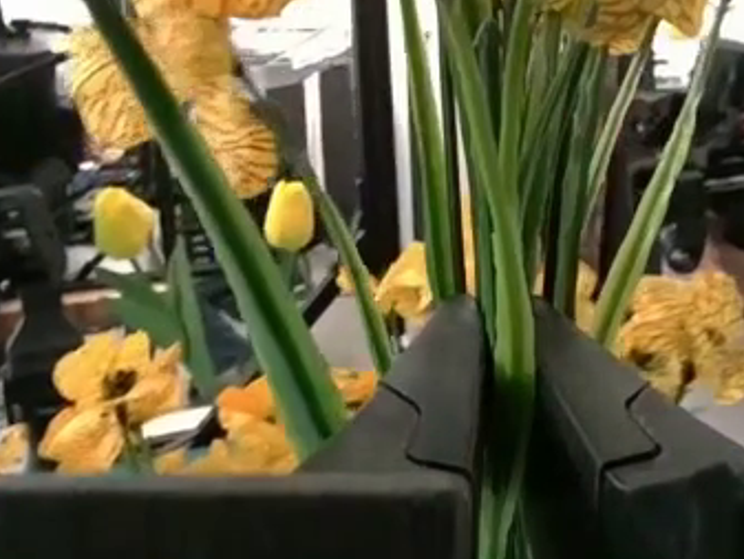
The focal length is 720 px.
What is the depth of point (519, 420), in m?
0.085
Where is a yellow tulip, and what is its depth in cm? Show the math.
Position in the image: (124, 217)
Endpoints: (124, 191), (124, 259)
Span in pixels = 259 − 191 = 68 px
Real span ≈ 4.7 cm
Distance from the camera = focal length × real span ÷ span in pixels = 720 × 4.7 ÷ 68 = 49.8 cm
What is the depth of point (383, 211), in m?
0.824
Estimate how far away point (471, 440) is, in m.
0.064
